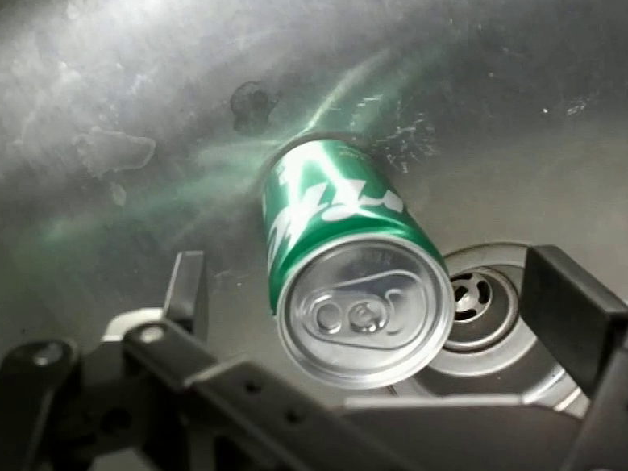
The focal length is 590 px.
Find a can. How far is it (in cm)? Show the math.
Position in the image: (361, 293)
Edges: (269, 286), (430, 240)
Size in the image = √((430 - 269)² + (286 - 240)²) = 167 px
Actual size ≈ 5.0 cm
Depth = focal length × actual size / size in the image = 590 × 5.0 / 167 = 17.7 cm
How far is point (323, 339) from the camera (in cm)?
18.1
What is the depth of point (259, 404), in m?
0.09
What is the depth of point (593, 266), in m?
0.29
